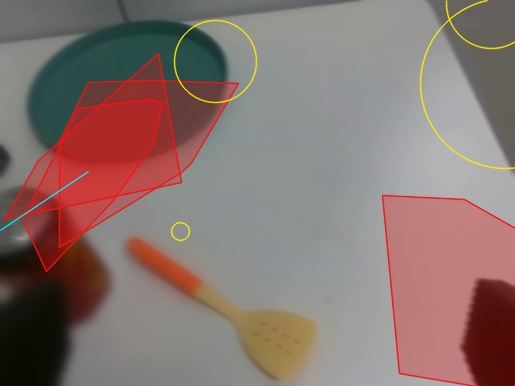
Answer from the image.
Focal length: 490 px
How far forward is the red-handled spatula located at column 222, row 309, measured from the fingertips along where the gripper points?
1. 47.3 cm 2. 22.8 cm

2. 22.8 cm

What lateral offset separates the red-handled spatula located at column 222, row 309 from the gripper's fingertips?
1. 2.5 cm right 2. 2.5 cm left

2. 2.5 cm left

